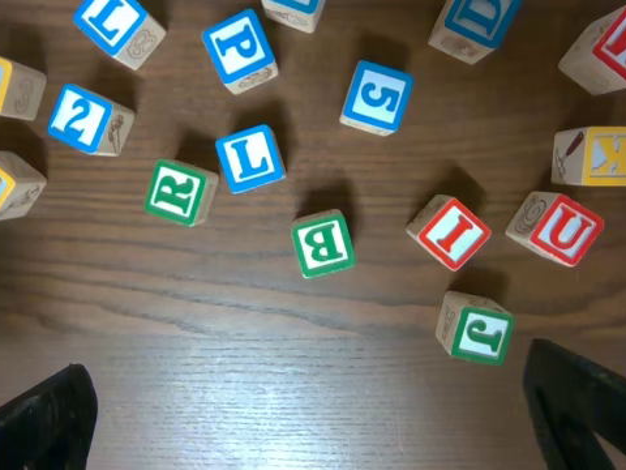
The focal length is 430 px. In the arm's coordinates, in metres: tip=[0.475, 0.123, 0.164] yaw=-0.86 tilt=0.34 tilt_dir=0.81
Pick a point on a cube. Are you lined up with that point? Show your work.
Cube: at (236, 43)
Spot straight below the gripper: (304, 273)
Gap right in the image ≈ -0.036 m
Gap up in the image ≈ 0.121 m
Image right, in the arm's axes = (cos(yaw), sin(yaw)) = (cos(-0.86), sin(-0.86)) = (0.652, -0.758)
Image up, in the arm's axes = (-sin(yaw), cos(yaw)) = (0.758, 0.652)
Move = gap right * image right + gap up * image up = -0.036 * (0.652, -0.758) + 0.121 * (0.758, 0.652) = (0.068, 0.106) m
Goal = tip + move = (0.475, 0.123) + (0.068, 0.106) = (0.543, 0.229) m
Length of the move = sqrt(0.068^2 + 0.106^2) = 0.126 m
Lined up (within 0.02 m)? 0.126 >= 0.02, so no
